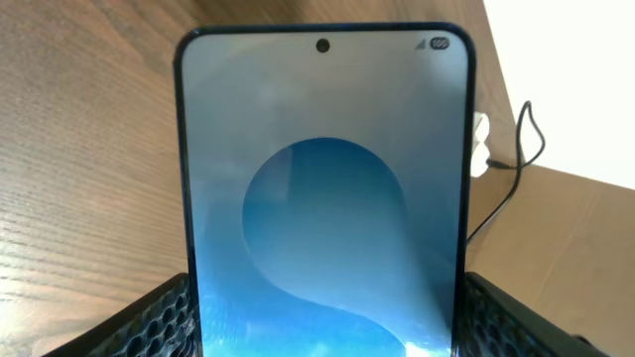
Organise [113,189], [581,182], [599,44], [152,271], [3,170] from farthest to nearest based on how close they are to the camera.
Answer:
1. [581,182]
2. [599,44]
3. [152,271]
4. [113,189]
5. [3,170]

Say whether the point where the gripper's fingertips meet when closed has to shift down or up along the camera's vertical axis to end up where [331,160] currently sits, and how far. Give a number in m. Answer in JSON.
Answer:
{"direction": "up", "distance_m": 0.038}

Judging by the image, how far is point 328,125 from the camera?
0.263 ft

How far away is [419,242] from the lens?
86 millimetres

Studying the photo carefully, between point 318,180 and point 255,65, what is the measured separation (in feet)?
0.11

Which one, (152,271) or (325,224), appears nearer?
(325,224)

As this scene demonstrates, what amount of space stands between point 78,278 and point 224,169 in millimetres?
232

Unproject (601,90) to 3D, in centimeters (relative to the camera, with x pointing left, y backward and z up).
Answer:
(-46.7, -52.8, 14.6)

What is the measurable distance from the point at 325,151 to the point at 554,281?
3.067ft

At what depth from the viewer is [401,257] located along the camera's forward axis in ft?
0.28

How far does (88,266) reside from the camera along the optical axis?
239 mm

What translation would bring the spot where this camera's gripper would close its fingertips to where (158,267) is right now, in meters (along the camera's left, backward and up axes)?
(0.138, -0.181, -0.043)

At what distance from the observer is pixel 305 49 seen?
0.252 feet

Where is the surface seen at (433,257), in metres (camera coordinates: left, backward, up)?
(-0.030, -0.087, -0.021)

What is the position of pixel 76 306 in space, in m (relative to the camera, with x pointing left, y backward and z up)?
(0.185, -0.243, -0.098)

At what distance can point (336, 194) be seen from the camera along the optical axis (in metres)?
0.08

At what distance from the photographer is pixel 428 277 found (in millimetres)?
88

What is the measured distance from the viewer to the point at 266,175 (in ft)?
0.27

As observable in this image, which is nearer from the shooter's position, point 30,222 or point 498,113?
point 30,222

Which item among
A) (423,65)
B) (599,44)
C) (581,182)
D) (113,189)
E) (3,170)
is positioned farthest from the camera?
(581,182)

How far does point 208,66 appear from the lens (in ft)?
0.26

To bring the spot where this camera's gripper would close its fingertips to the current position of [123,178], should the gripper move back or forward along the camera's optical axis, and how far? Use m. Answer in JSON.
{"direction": "forward", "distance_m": 0.139}

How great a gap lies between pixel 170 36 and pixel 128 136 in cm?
7.6

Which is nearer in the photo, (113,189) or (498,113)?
(113,189)

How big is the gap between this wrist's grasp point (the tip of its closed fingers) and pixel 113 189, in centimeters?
20.4

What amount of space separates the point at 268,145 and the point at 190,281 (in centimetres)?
4.4

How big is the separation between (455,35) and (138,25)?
21.1 cm
